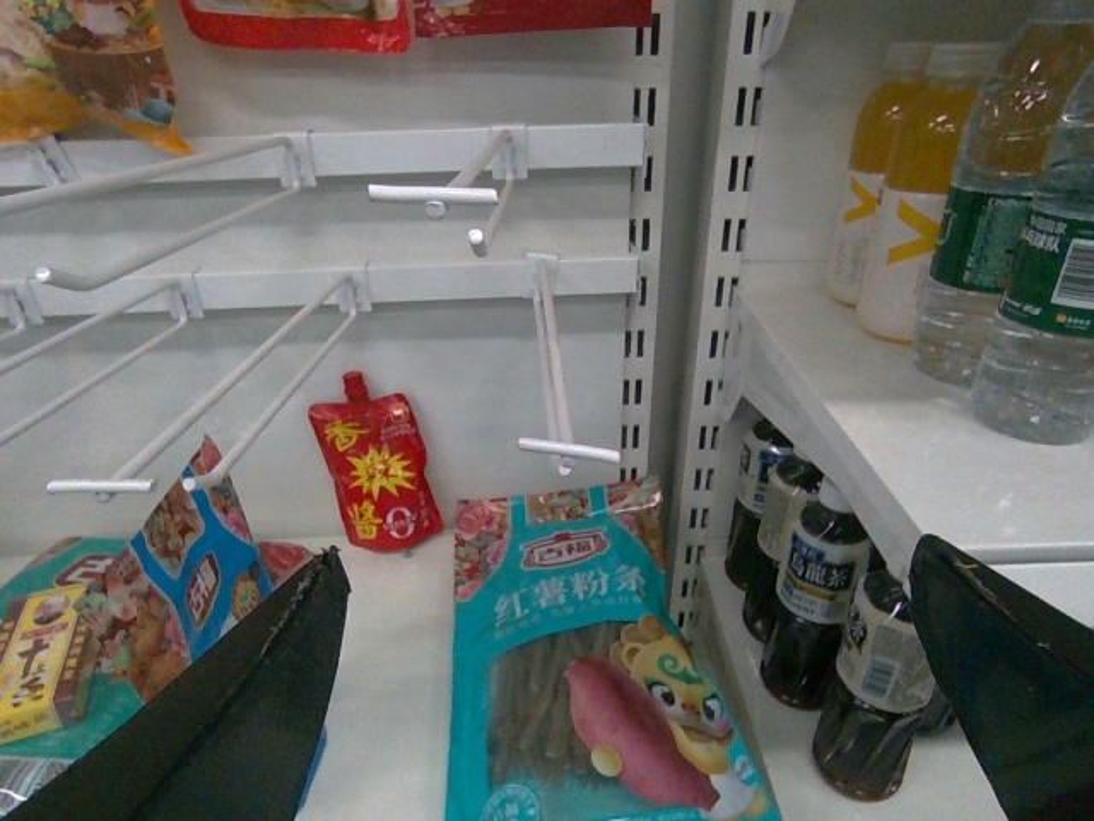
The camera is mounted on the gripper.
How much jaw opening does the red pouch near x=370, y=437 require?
88 mm

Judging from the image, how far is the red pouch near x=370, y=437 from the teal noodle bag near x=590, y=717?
314 mm

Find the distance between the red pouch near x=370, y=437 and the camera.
615 mm

